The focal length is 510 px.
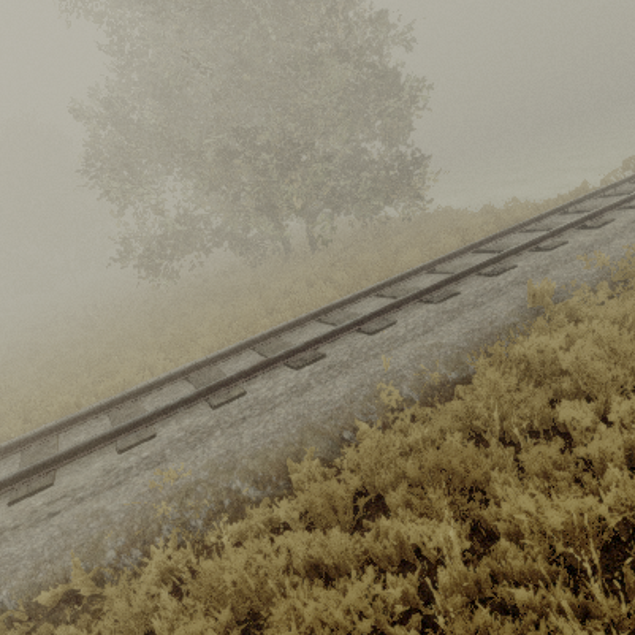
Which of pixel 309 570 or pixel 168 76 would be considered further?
pixel 168 76

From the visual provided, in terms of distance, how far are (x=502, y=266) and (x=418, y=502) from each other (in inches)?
241

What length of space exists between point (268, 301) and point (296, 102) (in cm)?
621

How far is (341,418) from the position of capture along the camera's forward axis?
636 cm

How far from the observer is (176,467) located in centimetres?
621

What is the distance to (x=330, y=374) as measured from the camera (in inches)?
295

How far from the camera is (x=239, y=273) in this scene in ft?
70.6

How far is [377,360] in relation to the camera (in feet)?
24.9

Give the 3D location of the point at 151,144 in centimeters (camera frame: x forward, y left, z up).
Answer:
(1868, 596, 610)

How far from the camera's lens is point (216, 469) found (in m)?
5.92

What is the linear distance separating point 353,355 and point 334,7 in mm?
10771

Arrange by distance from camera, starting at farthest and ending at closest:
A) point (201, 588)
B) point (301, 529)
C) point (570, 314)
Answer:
point (570, 314) → point (301, 529) → point (201, 588)

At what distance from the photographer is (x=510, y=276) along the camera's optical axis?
360 inches

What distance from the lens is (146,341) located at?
51.6 feet

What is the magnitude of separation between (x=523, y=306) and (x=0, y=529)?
7772mm

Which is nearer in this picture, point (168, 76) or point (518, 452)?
point (518, 452)

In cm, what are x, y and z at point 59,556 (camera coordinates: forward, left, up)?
(519, 272, -253)

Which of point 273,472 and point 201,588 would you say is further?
point 273,472

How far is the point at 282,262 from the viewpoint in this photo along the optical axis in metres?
20.8

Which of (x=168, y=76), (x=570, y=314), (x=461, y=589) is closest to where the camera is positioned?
(x=461, y=589)

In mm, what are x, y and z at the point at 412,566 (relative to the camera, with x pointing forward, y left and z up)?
(4269, -828, -2177)

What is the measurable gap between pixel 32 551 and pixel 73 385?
739cm
